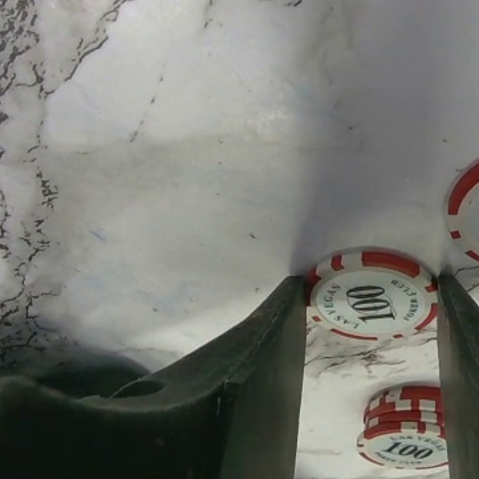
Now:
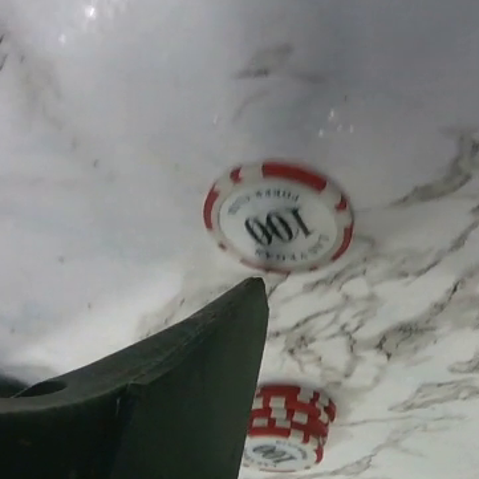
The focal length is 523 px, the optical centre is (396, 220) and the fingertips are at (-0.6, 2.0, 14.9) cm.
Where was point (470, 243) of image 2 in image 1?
out of view
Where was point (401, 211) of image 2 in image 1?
out of view
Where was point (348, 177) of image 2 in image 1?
out of view
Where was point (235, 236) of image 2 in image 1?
[477, 224]
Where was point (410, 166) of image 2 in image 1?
out of view
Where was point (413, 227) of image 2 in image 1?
out of view
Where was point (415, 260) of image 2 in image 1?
out of view
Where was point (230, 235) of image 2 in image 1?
[472, 222]
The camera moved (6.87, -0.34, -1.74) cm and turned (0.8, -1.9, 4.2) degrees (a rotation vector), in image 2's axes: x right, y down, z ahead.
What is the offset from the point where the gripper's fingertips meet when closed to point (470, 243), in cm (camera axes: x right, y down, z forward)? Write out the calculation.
In image 1: out of view, so can't triangulate
Depth by eye ~ 14.9 cm
Right of the camera = (x - centre x) * depth / focal length = (470 - 396) * 14.9 / 523 = 2.1 cm
Down from the camera = (y - centre y) * depth / focal length = (243 - 220) * 14.9 / 523 = 0.7 cm
From the fingertips = (right, down, depth) - fingertips = (2.1, 0.7, 14.9) - (-0.6, 2.0, 14.9) = (2.7, -1.3, 0.0) cm
Would closing now pinch that exact spot? maybe
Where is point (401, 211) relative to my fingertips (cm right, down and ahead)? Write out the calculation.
In image 1: out of view, so can't triangulate
Depth by eye ~ 14.1 cm
Right of the camera = (x - centre x) * depth / focal length = (401 - 396) * 14.1 / 523 = 0.1 cm
Down from the camera = (y - centre y) * depth / focal length = (211 - 220) * 14.1 / 523 = -0.2 cm
From the fingertips = (right, down, depth) - fingertips = (0.1, -0.2, 14.1) - (-0.6, 2.0, 14.9) = (0.7, -2.2, -0.8) cm
Would closing now pinch that exact spot? no
